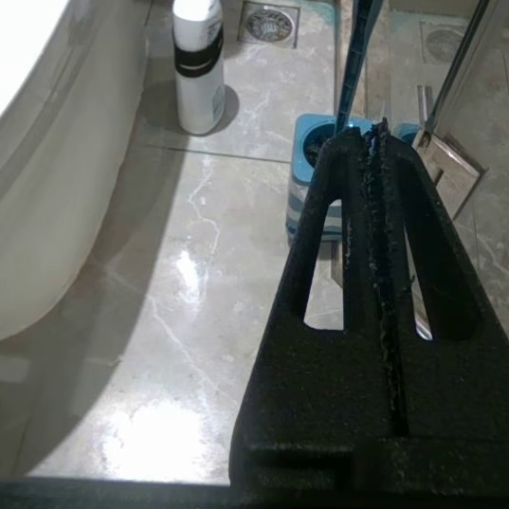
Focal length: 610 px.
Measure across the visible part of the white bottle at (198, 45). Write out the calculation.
True span ≈ 5.5 cm
Edge pixels: (175, 47), (221, 45)
Span in pixels = sqrt((221 - 175)^2 + (47 - 45)^2) = 46 px
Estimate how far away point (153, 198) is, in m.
0.781
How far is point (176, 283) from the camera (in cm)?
72.5
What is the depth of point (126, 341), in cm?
67.7
